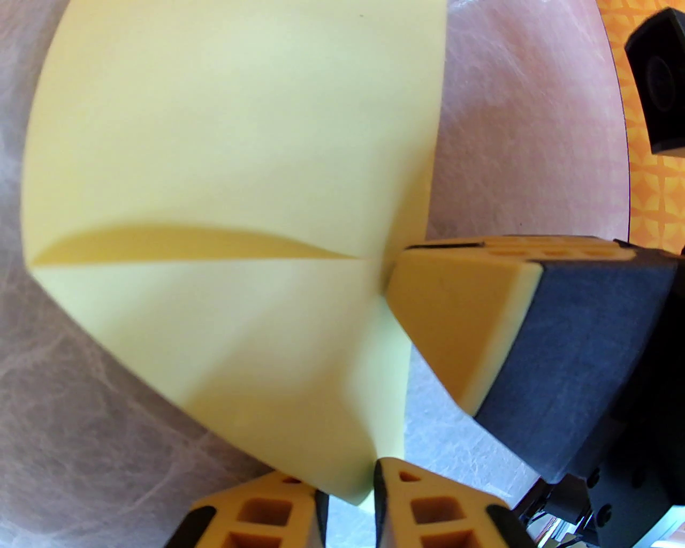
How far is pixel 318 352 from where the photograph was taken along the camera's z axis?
0.084 meters

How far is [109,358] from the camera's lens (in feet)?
0.188

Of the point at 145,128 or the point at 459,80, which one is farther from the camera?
the point at 459,80

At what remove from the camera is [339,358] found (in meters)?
0.088

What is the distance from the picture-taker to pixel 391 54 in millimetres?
82

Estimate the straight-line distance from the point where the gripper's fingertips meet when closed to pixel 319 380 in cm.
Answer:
2.4

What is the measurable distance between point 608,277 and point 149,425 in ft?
0.321

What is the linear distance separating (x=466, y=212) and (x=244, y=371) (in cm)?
8.6

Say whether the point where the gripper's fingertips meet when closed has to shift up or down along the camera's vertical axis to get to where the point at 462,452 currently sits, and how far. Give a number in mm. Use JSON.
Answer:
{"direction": "down", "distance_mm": 32}

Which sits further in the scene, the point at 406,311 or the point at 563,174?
the point at 563,174

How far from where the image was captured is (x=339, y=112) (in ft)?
0.252

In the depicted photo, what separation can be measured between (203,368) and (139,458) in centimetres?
2.8

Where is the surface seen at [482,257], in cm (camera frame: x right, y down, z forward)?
(2.9, -0.6, 6.9)

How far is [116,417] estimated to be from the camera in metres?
0.059

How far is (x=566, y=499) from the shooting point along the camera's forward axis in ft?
0.916

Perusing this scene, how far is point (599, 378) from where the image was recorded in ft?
0.192

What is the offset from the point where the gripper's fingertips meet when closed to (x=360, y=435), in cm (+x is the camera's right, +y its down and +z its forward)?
(1.1, -0.3, 0.6)

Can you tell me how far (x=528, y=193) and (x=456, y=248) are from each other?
86 millimetres

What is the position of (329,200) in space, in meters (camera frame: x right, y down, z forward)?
(-0.003, -0.020, 0.080)

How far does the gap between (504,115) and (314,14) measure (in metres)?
0.090

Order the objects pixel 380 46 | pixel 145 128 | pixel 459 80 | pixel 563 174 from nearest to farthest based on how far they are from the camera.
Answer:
pixel 145 128
pixel 380 46
pixel 459 80
pixel 563 174

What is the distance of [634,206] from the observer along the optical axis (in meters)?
0.414

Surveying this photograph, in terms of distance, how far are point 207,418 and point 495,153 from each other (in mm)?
128

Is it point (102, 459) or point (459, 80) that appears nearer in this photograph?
point (102, 459)

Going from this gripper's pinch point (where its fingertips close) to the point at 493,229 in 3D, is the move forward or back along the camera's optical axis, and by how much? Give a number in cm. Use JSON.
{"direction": "forward", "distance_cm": 3.4}

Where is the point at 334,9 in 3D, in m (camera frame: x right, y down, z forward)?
(-0.002, -0.070, 0.069)

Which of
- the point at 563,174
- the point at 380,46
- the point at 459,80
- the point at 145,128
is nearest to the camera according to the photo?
the point at 145,128
